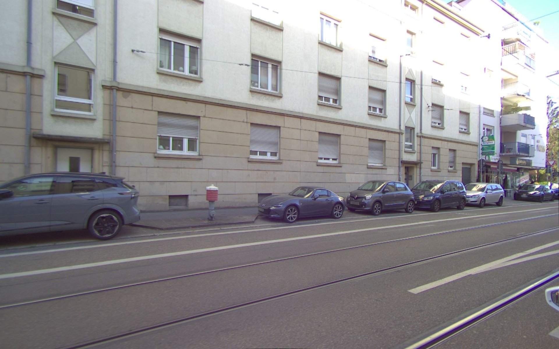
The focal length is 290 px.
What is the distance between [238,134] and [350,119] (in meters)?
7.43

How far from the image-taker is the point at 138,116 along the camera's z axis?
11.1m

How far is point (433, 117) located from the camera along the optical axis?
74.6 ft

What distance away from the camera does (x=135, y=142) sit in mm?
11008

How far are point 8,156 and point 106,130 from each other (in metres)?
2.85

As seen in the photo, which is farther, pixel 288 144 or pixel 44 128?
pixel 288 144

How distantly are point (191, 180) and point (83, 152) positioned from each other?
3935mm

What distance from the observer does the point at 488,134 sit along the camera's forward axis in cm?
2567

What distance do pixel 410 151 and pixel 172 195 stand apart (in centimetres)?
1670

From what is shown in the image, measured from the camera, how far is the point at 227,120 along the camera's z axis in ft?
42.9

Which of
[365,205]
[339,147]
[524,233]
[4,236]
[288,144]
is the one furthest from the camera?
[339,147]

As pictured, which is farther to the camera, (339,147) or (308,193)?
(339,147)

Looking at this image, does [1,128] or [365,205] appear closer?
[1,128]

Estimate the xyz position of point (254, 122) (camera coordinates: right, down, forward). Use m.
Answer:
(-1.31, -2.53, 14.04)

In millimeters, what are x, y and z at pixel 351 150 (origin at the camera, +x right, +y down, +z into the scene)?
(4263, -1546, 17435)

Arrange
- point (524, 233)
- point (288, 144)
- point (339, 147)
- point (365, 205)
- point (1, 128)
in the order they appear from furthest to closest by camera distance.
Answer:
point (339, 147)
point (288, 144)
point (365, 205)
point (1, 128)
point (524, 233)

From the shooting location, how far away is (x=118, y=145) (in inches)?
421

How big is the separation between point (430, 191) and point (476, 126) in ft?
51.1

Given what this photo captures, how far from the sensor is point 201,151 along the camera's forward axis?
1240cm

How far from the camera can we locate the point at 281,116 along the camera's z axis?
1467 cm

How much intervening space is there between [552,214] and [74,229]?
17.9 meters

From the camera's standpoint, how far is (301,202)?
1066cm

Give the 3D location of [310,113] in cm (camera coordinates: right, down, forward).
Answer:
(156, -327, 1552)
